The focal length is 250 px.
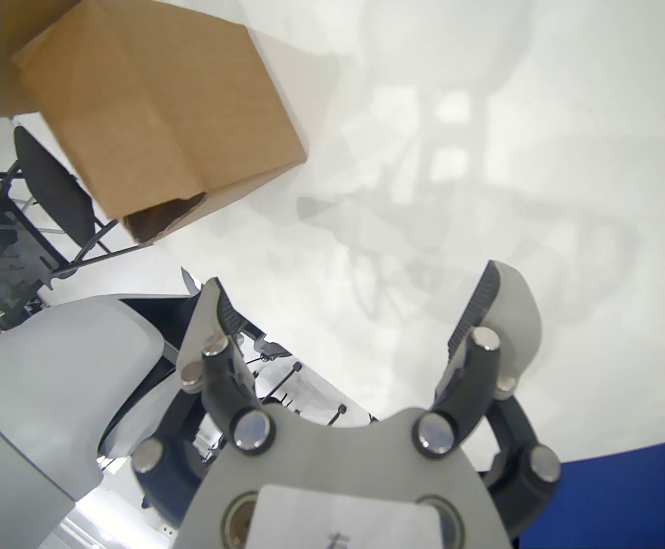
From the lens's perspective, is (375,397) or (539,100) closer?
(539,100)

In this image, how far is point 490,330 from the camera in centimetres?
7.3

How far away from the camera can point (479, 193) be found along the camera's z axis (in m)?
0.129

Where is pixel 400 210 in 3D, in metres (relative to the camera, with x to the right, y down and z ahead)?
(0.036, -0.031, 0.150)

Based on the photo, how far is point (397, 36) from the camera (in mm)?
107

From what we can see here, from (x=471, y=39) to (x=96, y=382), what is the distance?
1.561 ft

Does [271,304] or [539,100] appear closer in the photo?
[539,100]

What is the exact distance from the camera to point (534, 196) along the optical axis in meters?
0.121

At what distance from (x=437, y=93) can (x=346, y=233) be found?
93 millimetres

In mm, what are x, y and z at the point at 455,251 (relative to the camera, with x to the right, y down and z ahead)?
(70, -6, 151)

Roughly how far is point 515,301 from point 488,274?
17 mm

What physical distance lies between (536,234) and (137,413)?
472 mm

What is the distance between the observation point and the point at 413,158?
0.434ft

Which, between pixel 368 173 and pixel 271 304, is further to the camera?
pixel 271 304

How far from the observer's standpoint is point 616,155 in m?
0.100

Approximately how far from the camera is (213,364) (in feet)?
0.239

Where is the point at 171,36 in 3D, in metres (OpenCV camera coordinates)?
(-0.065, -0.086, 0.086)

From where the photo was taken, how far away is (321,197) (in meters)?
0.166

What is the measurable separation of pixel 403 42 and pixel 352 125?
1.66 inches

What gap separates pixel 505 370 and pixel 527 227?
0.306 ft

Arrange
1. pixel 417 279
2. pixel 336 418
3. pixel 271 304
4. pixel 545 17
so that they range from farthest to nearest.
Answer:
pixel 336 418 → pixel 271 304 → pixel 417 279 → pixel 545 17

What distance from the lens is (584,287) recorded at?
0.133 m

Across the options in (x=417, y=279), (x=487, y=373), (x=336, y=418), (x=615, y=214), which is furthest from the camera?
(x=336, y=418)
